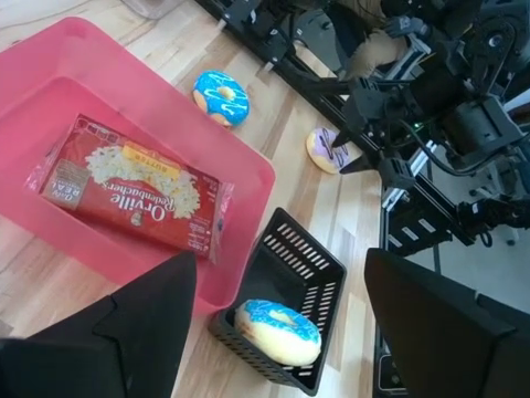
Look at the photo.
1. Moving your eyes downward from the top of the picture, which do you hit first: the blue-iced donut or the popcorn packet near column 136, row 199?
the popcorn packet
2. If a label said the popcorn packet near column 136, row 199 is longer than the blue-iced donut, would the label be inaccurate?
no
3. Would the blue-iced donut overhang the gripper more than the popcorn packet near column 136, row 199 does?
no
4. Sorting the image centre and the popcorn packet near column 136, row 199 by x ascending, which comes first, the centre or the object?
the object
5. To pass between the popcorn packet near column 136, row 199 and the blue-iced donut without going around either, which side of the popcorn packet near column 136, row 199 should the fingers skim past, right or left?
right
